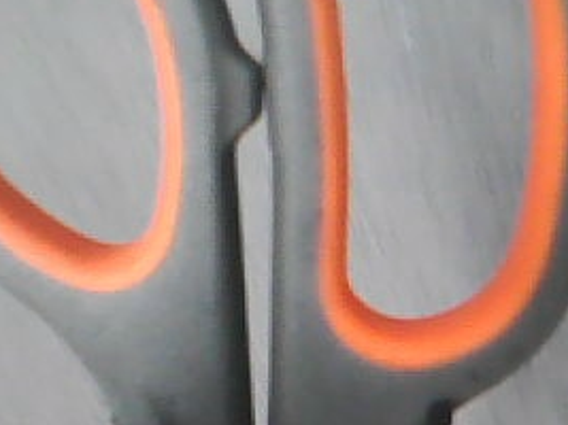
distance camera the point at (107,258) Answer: Maybe 110 millimeters.
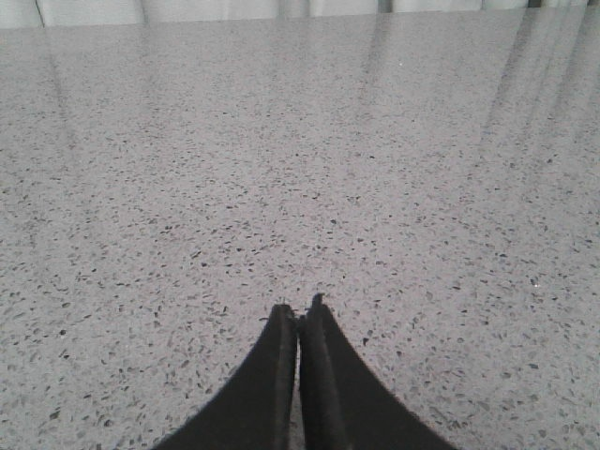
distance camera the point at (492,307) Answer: Maybe 180 millimeters.
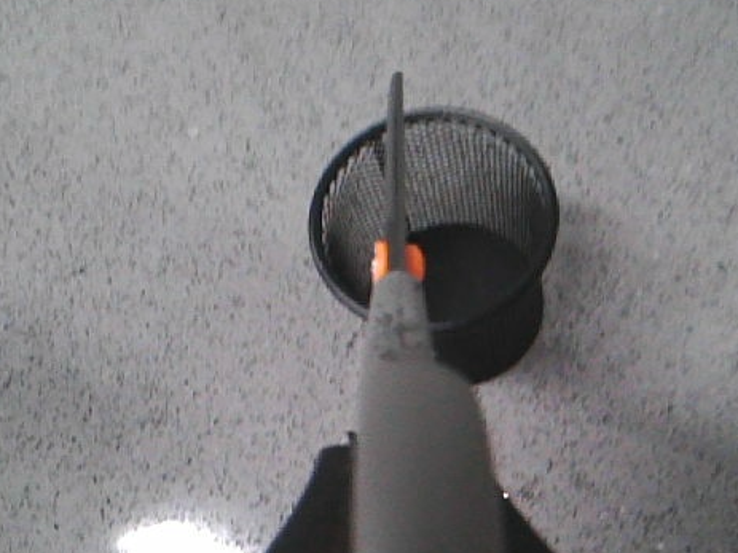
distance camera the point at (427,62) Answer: Maybe 414 millimeters.
